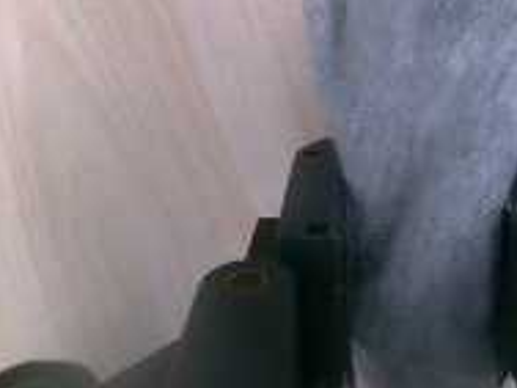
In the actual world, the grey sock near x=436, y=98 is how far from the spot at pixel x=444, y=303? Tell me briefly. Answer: About 3.0 centimeters.
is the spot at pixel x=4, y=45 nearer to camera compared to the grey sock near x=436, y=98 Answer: No.
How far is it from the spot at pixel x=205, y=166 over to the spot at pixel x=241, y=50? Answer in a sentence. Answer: I get 3.1 centimeters.
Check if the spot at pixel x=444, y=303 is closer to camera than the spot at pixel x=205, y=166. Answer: Yes.
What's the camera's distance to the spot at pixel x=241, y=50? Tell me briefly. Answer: Close to 15.5 centimeters.
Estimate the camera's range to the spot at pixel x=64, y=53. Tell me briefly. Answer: Roughly 16.3 centimeters from the viewpoint.
